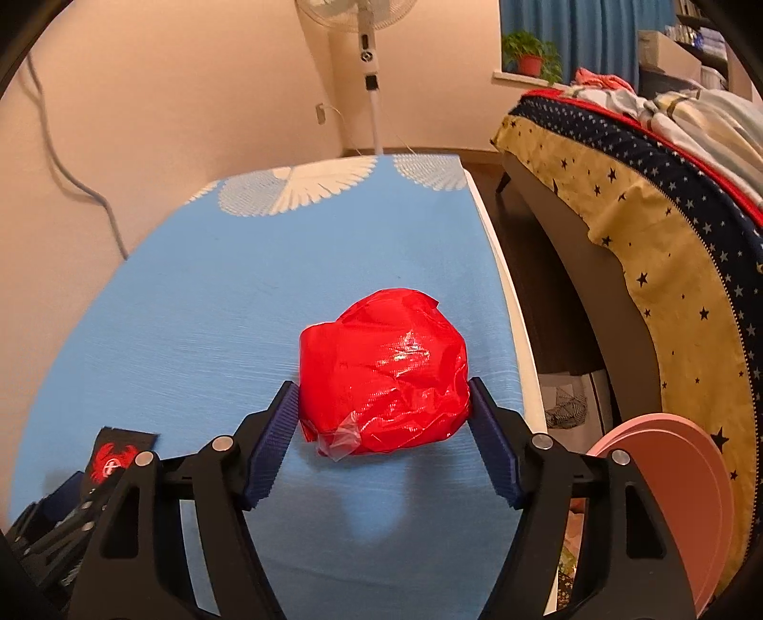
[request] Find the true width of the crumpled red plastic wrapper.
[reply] 2.7 inches
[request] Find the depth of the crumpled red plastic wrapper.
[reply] 4.2 inches
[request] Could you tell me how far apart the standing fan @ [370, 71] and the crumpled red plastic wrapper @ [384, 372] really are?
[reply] 47.4 inches
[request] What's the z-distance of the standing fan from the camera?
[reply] 33.2 inches
